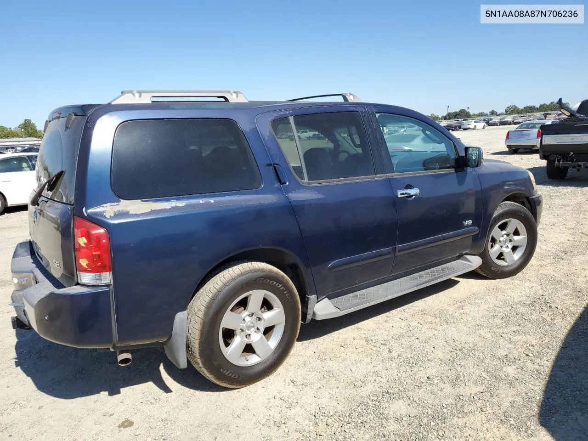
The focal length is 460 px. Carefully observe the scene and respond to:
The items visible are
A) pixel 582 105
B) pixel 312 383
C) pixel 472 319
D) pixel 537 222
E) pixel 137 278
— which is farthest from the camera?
pixel 582 105

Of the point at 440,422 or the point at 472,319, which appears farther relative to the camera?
the point at 472,319

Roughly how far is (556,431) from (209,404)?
6.55ft

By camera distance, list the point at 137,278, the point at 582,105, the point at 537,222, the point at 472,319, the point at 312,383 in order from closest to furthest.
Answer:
the point at 137,278 < the point at 312,383 < the point at 472,319 < the point at 537,222 < the point at 582,105

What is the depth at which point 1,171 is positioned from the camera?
427 inches

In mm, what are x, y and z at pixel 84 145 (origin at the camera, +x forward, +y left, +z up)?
(2580, 1184, 422)

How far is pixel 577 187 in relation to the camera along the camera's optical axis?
9992mm

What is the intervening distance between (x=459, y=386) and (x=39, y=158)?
3391 millimetres

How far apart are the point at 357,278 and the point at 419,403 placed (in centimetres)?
105

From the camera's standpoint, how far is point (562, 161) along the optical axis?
34.0ft

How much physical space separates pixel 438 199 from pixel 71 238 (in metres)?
2.85

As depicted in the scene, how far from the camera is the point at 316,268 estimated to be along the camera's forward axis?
3252mm

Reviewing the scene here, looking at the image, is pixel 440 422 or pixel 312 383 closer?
pixel 440 422

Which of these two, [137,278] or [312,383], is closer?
[137,278]

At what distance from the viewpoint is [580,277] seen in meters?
4.67

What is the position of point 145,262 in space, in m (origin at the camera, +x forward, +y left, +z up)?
(2.53, 0.82, -0.23)

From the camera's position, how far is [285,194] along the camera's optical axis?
3.10 m

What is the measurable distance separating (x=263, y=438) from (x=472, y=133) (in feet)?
142

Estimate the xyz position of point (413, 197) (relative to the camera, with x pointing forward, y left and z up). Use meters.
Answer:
(3.75, -0.98, 0.19)

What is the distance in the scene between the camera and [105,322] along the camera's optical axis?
2.53 metres

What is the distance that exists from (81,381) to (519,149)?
20.0 meters

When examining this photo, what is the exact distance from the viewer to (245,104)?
129 inches

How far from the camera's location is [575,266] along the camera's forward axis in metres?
5.00
